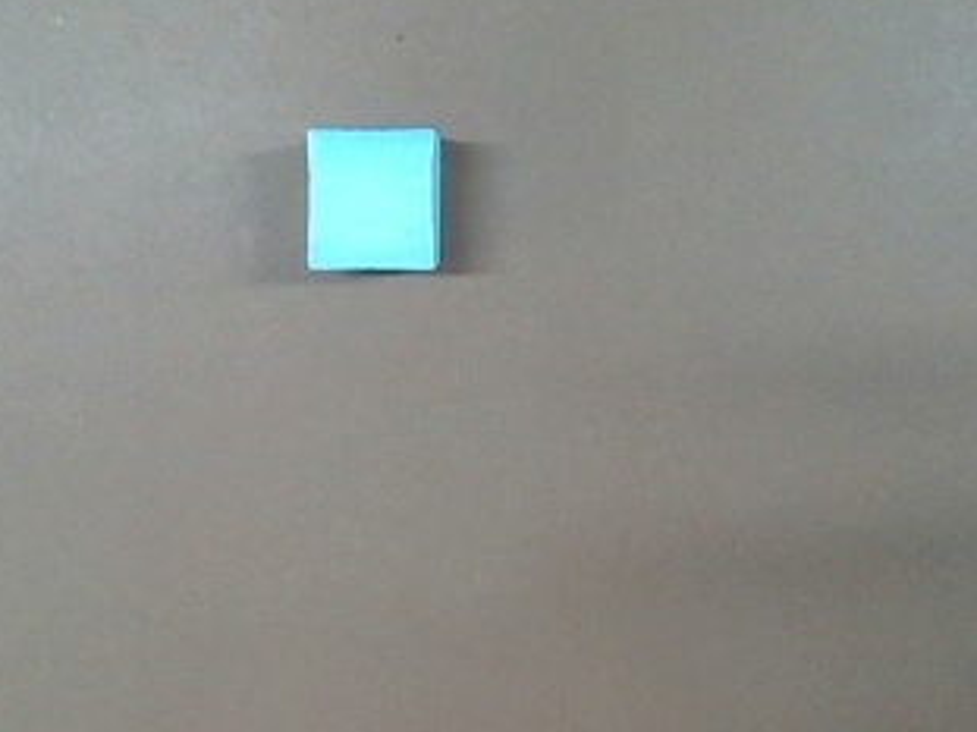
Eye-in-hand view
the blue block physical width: 59mm
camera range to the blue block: 547mm
